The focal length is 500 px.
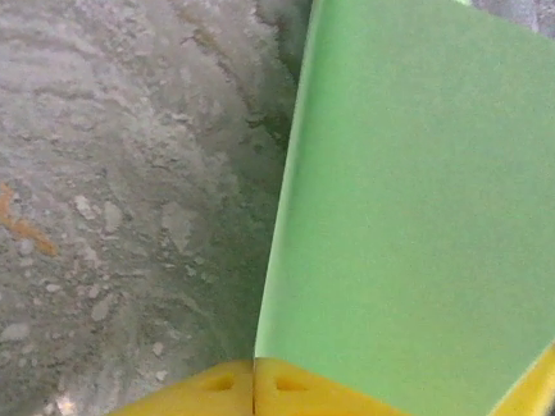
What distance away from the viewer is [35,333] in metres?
0.080

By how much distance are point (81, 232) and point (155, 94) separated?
1.08 inches

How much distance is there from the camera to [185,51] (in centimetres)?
9.1

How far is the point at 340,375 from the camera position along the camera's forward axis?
119mm

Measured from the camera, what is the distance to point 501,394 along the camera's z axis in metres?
0.121

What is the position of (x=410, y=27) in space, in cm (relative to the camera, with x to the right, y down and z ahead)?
(2.8, -3.8, 10.6)

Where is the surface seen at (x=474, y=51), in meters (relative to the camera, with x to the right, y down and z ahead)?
(0.040, -0.032, 0.105)

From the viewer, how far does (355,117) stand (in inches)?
4.27

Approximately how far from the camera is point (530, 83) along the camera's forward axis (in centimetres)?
10.4

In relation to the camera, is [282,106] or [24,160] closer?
[24,160]

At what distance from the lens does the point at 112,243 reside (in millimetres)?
88

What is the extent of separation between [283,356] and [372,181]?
1.79 inches

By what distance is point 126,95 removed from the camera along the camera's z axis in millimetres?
83

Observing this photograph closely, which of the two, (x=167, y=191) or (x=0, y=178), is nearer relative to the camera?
(x=0, y=178)

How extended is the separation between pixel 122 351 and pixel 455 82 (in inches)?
3.40

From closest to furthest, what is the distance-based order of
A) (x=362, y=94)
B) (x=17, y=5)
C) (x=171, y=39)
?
(x=17, y=5) → (x=171, y=39) → (x=362, y=94)

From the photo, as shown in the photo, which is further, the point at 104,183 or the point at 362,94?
the point at 362,94

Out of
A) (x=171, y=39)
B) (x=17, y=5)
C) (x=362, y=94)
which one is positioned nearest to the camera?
(x=17, y=5)

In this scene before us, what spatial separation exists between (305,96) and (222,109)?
0.80 inches

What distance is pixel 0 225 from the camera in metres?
0.072

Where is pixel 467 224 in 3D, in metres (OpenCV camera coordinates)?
(0.041, 0.004, 0.111)

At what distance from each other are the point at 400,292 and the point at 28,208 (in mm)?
79

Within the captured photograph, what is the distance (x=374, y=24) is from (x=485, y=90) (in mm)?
26
